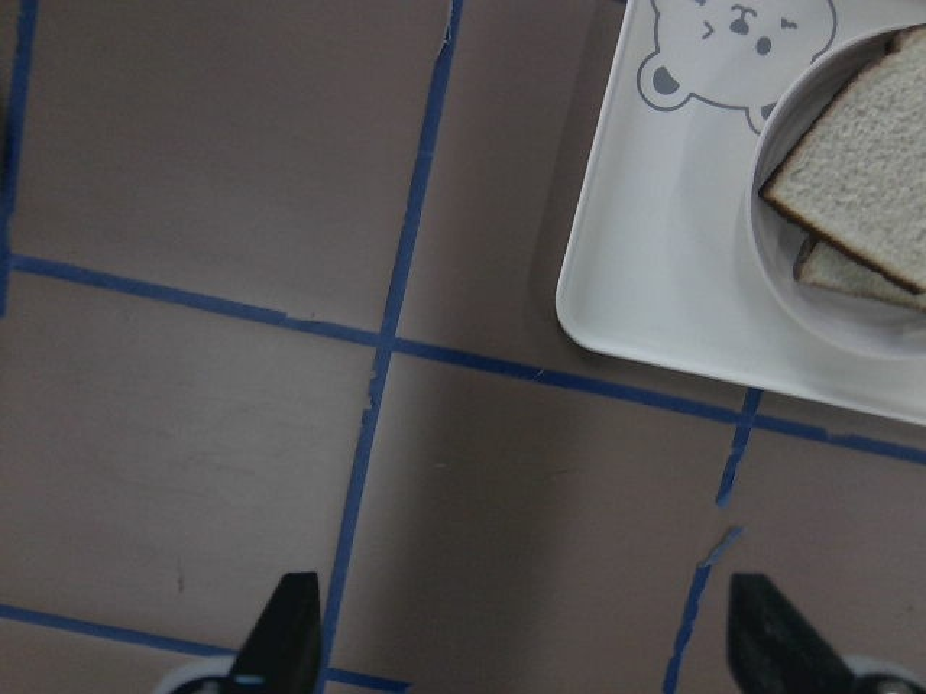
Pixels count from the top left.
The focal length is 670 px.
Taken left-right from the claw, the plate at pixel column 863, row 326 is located 24.0 cm to the right.
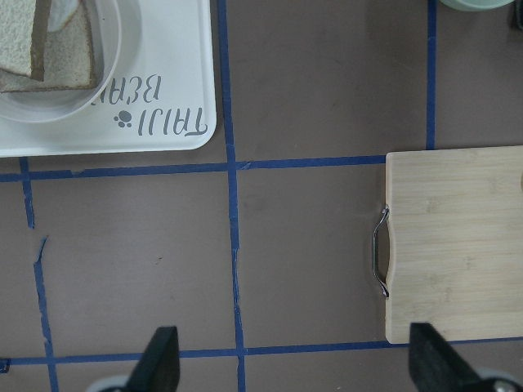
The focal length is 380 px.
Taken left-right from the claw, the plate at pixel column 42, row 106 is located 26.9 cm to the left.
